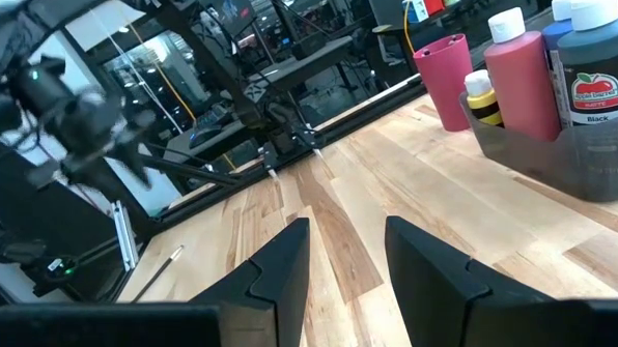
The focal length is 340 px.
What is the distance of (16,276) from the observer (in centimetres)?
78.0

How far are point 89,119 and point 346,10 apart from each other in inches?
146.09

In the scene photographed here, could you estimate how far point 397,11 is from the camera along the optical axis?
2.77 meters

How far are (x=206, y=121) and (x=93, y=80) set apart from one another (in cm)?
292.5

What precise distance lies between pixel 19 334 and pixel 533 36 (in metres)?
0.38

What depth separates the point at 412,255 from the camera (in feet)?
0.26

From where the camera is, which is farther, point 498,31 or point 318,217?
point 318,217

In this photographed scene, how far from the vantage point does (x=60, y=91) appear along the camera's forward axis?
439 mm

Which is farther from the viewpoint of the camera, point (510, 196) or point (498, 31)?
point (510, 196)

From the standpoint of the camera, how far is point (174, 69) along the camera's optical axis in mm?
3670

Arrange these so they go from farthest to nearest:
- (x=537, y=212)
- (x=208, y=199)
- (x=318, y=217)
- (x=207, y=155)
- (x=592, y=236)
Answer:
(x=207, y=155)
(x=208, y=199)
(x=318, y=217)
(x=537, y=212)
(x=592, y=236)

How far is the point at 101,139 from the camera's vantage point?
1.474 feet

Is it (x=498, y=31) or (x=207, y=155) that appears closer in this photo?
(x=498, y=31)

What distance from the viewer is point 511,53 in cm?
29.9

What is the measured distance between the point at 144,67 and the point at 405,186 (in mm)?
3819

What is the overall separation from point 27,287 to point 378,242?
2.804 ft

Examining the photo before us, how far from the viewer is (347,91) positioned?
3981mm

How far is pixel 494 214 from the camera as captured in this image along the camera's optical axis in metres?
0.33

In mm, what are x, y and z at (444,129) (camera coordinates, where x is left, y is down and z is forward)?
(-226, -72, 550)

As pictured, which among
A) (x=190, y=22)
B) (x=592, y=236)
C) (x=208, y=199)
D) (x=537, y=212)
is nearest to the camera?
(x=592, y=236)

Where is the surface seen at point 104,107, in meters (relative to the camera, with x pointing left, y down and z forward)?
(0.263, -0.085, 0.440)

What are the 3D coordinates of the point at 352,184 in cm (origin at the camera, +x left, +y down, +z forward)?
(-7.0, 1.8, 53.7)

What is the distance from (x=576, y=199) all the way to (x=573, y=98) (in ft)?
0.32
